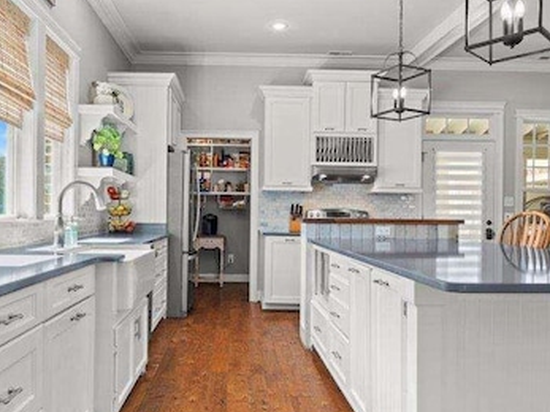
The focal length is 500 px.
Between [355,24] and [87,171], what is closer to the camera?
[87,171]

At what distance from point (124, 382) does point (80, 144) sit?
7.06 feet

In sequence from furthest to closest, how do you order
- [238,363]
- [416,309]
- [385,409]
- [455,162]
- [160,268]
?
1. [455,162]
2. [160,268]
3. [238,363]
4. [385,409]
5. [416,309]

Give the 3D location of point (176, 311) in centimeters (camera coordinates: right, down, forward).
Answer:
(-104, 110, 517)

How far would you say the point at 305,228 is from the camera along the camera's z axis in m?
4.27

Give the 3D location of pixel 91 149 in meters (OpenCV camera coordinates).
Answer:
(-1.65, -0.50, 4.38)

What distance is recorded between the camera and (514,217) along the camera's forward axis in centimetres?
363

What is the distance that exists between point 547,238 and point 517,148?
3.98m

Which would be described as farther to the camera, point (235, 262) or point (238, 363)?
point (235, 262)

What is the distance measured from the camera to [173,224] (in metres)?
5.32

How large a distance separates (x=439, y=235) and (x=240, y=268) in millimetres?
3978

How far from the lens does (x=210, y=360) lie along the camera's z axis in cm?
371

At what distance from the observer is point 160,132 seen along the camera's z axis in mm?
5069

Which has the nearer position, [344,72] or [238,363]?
[238,363]

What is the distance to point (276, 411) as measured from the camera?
2816 mm

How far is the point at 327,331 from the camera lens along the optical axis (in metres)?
3.41

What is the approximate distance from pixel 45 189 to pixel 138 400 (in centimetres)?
169

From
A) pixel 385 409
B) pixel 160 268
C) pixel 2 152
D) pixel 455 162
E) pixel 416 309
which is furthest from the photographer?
pixel 455 162

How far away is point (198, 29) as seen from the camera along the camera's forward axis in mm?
5558

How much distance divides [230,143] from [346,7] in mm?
2710

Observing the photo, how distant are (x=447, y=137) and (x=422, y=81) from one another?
31.2 inches

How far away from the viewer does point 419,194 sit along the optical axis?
6.67 meters

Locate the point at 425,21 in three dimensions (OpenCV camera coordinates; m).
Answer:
(1.56, -1.93, 5.41)
